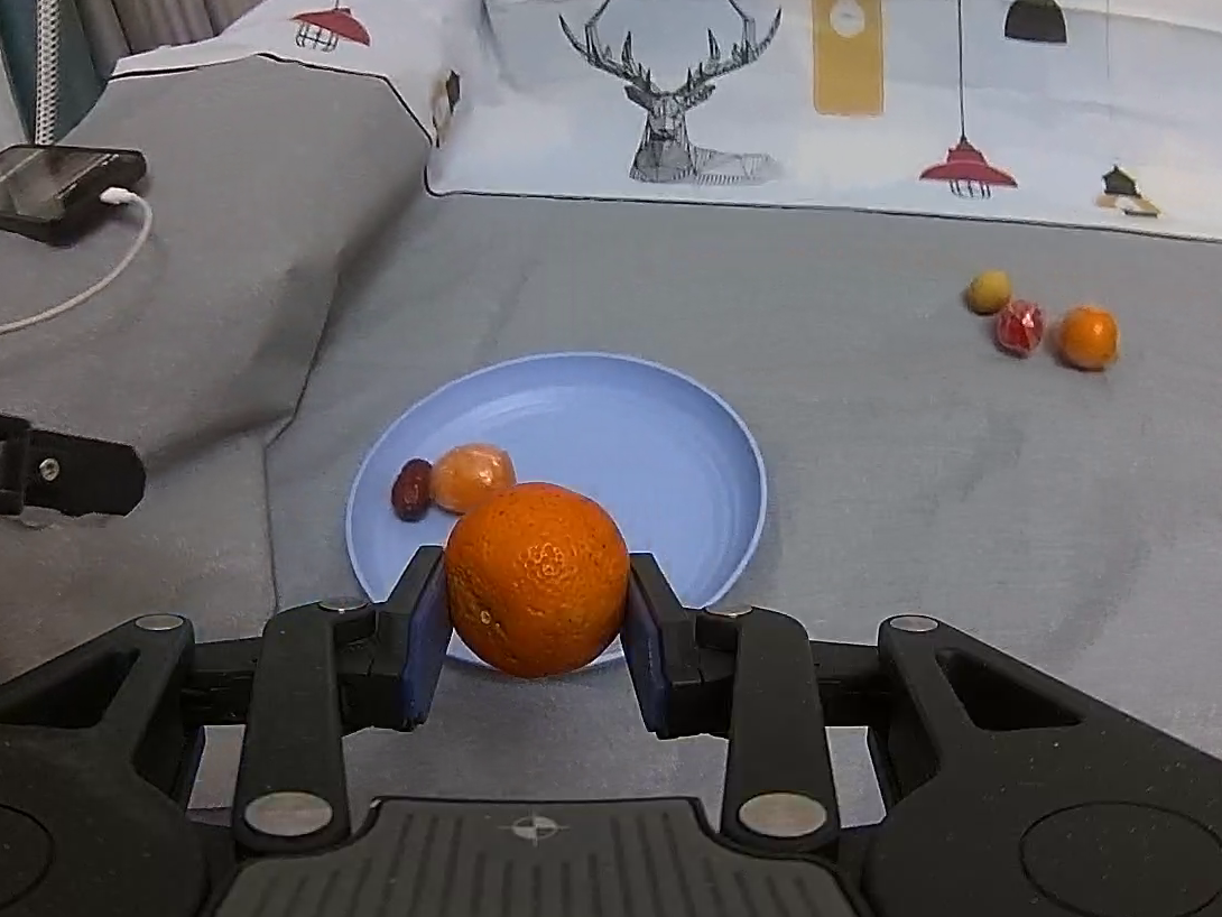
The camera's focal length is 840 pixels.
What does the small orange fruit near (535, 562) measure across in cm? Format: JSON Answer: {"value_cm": 2.8}
